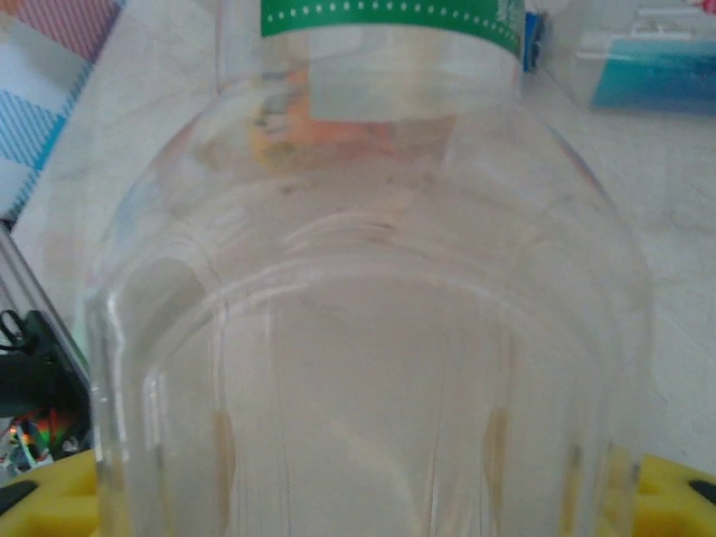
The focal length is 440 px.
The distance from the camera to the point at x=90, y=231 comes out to 49.5 centimetres.
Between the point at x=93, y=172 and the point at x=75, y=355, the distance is 21.2 centimetres.
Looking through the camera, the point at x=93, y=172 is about 51.4 centimetres away.
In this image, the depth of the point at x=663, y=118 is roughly 23.0 centimetres.
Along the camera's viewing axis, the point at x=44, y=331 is 48.8 centimetres out.
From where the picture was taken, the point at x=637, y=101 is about 22.6 centimetres away.
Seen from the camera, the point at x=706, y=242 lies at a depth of 21.2 centimetres.
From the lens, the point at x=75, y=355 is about 46.2 centimetres away.
